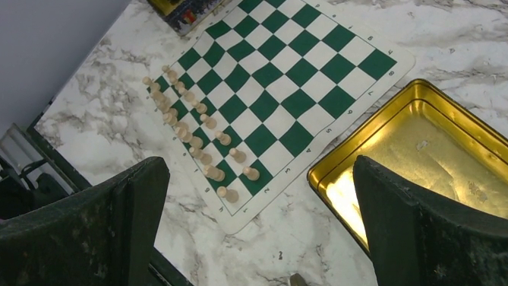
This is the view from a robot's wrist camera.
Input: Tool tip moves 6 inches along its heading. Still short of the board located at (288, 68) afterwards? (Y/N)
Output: Y
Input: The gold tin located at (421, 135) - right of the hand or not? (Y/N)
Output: Y
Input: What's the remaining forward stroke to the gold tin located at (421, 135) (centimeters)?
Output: Around 14.9 centimeters to go.
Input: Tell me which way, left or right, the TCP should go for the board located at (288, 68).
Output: Should be right.
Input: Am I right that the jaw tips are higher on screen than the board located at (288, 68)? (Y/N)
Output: N.
